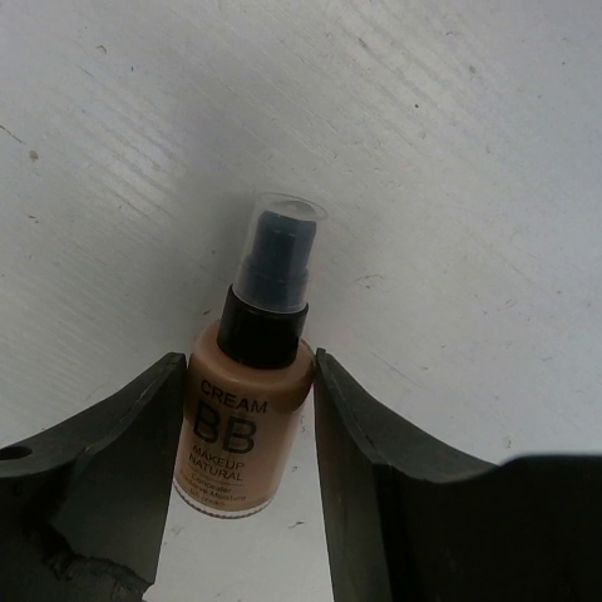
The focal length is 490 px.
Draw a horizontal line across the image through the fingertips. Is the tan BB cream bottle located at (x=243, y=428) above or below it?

The tan BB cream bottle located at (x=243, y=428) appears below the fingertips in the image.

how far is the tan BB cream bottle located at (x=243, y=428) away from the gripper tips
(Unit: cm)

2.3 cm in a straight line.

